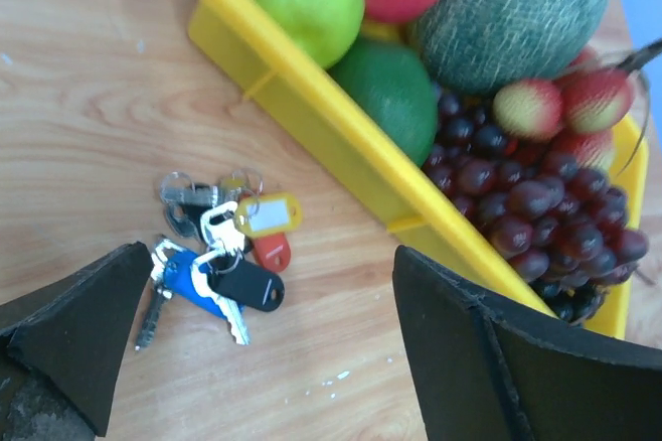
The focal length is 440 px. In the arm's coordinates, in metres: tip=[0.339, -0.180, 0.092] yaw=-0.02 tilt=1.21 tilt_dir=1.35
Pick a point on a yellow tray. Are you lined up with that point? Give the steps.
Yellow tray: pixel (234, 32)
Where the gripper would land if lowered straight down: (192, 275)
Gap right in the image ≈ 0.003 m
Gap up in the image ≈ 0.115 m
Image right, in the arm's axes = (cos(yaw), sin(yaw)) = (cos(-0.02), sin(-0.02)) = (1.000, -0.020)
Image up, in the arm's axes = (-sin(yaw), cos(yaw)) = (0.020, 1.000)
Move = gap right × image right + gap up × image up = 0.003 × (1.000, -0.020) + 0.115 × (0.020, 1.000) = (0.005, 0.115) m
New position = tip + move = (0.339, -0.180) + (0.005, 0.115) = (0.344, -0.065) m
Length of the move = √(0.005² + 0.115²) = 0.115 m
Lined up (within 0.02 m)? 0.115 ≥ 0.02, so no
